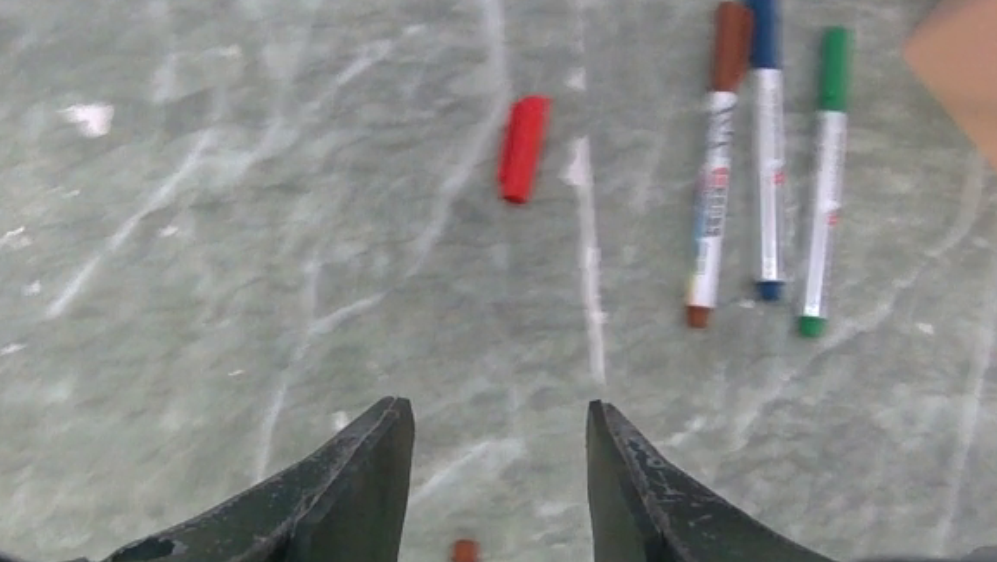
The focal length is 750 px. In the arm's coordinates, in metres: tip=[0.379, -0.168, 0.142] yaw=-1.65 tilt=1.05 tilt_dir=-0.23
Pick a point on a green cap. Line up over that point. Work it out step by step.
Green cap: pixel (840, 37)
Spot straight below the gripper: (419, 421)
Offset right in the image ≈ 0.179 m
Offset up in the image ≈ 0.174 m
Image right, in the arm's axes = (cos(yaw), sin(yaw)) = (cos(-1.65), sin(-1.65)) = (-0.079, -0.997)
Image up, in the arm's axes = (-sin(yaw), cos(yaw)) = (0.997, -0.079)
Move = offset right × image right + offset up × image up = 0.179 × (-0.079, -0.997) + 0.174 × (0.997, -0.079) = (0.159, -0.192) m
Target = tip + move = (0.379, -0.168) + (0.159, -0.192) = (0.538, -0.360) m
Length of the move = √(0.159² + (-0.192)²) = 0.249 m
Already lined up (within 0.02 m)? 0.249 ≥ 0.02, so no
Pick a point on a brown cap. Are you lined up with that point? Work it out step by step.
Brown cap: pixel (733, 12)
Spot straight below the gripper: (419, 421)
Offset right in the image ≈ 0.125 m
Offset up in the image ≈ 0.175 m
Image right, in the arm's axes = (cos(yaw), sin(yaw)) = (cos(-1.65), sin(-1.65)) = (-0.079, -0.997)
Image up, in the arm's axes = (-sin(yaw), cos(yaw)) = (0.997, -0.079)
Move = offset right × image right + offset up × image up = 0.125 × (-0.079, -0.997) + 0.175 × (0.997, -0.079) = (0.165, -0.138) m
Target = tip + move = (0.379, -0.168) + (0.165, -0.138) = (0.544, -0.306) m
Length of the move = √(0.165² + (-0.138)²) = 0.215 m
Lined up (within 0.02 m)? 0.215 ≥ 0.02, so no
